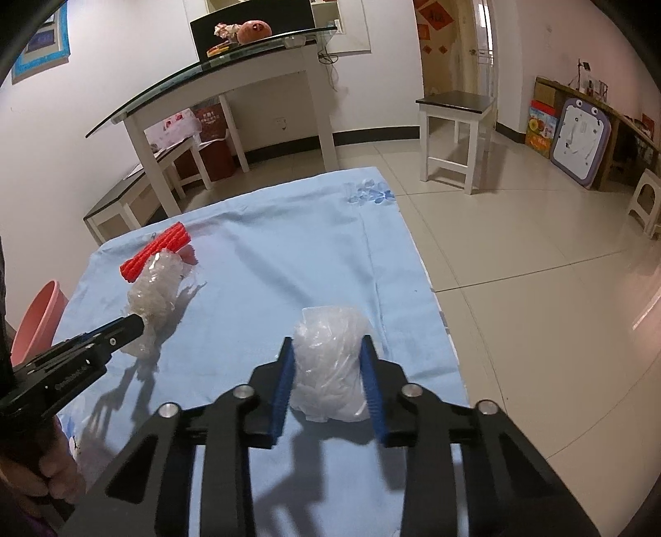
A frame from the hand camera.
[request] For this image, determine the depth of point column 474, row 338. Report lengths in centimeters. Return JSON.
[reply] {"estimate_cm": 63.5}
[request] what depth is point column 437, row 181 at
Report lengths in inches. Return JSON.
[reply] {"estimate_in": 47.9}
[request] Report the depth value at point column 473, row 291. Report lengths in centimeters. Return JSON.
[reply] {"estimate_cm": 73.8}
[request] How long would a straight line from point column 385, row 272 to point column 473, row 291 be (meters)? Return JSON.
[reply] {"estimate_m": 0.698}
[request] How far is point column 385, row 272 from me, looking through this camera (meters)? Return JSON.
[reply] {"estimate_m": 0.190}
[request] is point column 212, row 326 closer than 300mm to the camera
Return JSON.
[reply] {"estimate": true}
